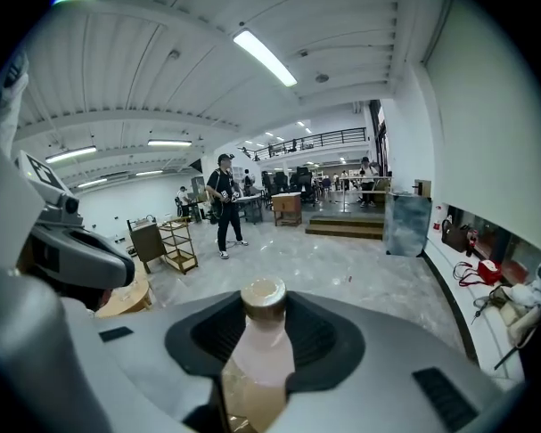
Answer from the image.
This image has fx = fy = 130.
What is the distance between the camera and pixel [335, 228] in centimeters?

Pixel [335, 228] sits about 241 cm away.

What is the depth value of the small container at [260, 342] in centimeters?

That's 46 cm.

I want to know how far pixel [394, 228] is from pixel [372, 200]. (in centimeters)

Estimated: 223 cm.

